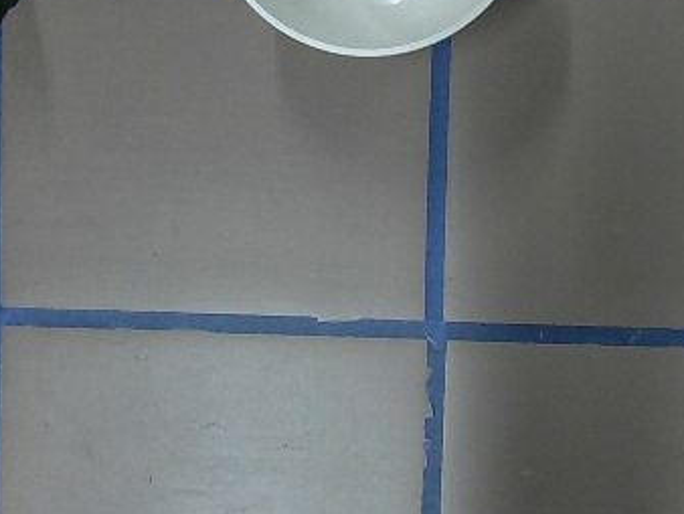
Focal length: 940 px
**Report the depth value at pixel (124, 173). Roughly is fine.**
~51 centimetres

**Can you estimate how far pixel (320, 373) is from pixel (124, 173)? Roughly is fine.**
~15 centimetres

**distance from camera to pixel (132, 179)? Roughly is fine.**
~51 centimetres

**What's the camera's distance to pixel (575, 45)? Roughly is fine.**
~48 centimetres

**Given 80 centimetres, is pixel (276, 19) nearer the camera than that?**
yes

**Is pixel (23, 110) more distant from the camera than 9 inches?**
yes

